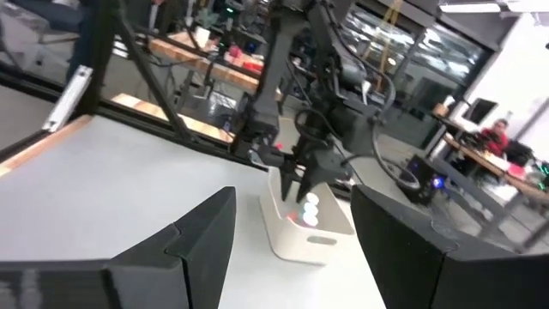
Along the camera's viewing axis, pixel [431, 167] is 312 cm out.
Depth-wise, pixel [490, 110] exceeds pixel [212, 55] by 164 cm.
Pixel [52, 106] lies at roughly 60 cm from the camera.
Comparing pixel [519, 240] with pixel [536, 30], the object at greater depth is pixel [536, 30].
